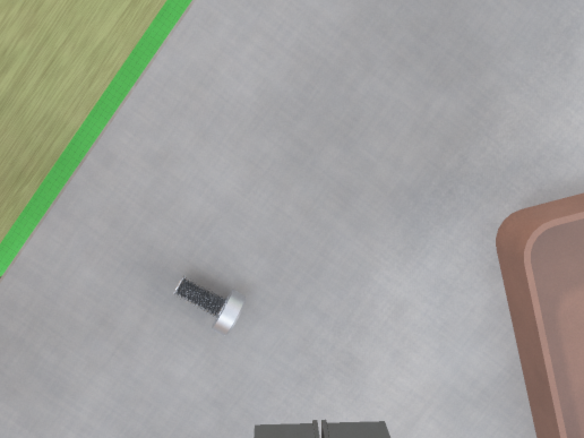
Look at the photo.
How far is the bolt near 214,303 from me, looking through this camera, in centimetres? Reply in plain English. 26.2 cm.
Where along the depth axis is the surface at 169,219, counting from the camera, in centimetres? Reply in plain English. 26.8 cm from the camera.
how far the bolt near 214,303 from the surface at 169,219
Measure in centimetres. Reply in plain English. About 5.1 cm apart.
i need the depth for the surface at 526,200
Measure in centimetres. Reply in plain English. 27.2 cm from the camera.
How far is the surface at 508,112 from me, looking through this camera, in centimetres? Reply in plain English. Around 26.3 cm.
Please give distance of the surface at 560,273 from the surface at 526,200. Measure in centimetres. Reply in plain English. About 4.4 cm.
